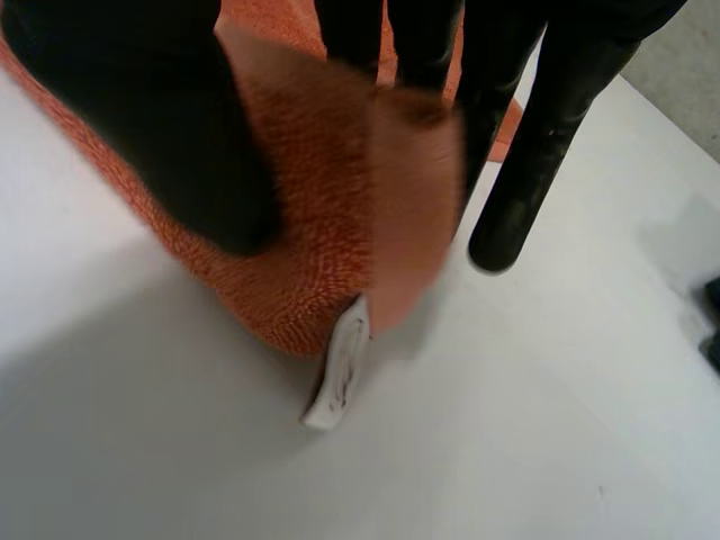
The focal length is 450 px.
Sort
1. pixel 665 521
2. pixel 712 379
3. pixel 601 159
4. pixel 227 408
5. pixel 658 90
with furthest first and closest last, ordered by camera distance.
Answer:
pixel 658 90 → pixel 601 159 → pixel 712 379 → pixel 665 521 → pixel 227 408

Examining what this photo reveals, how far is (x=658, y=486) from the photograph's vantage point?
0.20 metres

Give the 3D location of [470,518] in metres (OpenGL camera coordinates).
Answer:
(0.039, -0.086, -0.151)

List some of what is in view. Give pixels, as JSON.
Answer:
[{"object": "white label", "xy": [339, 377]}]

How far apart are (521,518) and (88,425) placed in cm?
14.7

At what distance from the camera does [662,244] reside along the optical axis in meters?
0.34

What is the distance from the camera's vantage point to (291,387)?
148 millimetres

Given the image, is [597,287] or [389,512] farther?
[597,287]

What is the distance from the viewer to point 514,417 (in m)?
0.18

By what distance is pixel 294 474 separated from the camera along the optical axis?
0.13 meters

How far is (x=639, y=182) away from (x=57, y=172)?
16.84 inches

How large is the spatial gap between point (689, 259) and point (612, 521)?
0.831ft

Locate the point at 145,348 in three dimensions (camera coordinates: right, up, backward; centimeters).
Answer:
(-6.4, -2.5, -13.5)

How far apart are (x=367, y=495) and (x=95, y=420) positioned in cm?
8.3

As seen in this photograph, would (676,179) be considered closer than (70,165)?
No

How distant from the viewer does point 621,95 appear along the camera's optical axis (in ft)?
1.74

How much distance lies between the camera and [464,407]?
0.569 feet

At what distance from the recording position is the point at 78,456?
0.12m
